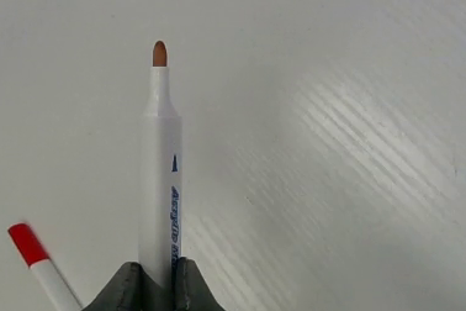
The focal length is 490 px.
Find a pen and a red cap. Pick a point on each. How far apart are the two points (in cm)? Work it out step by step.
Pen: at (159, 199), depth ≈ 13.4 cm
Red cap: at (31, 248), depth ≈ 29.1 cm
Offset across the image ≈ 8.6 cm
Depth offset = 29.1 - 13.4 = 15.7 cm
Distance = √(offset across the image² + depth offset²) = √(8.6² + 15.7²) = 17.9 cm
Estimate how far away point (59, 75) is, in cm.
30.0
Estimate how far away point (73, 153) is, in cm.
28.8
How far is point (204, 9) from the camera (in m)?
0.257
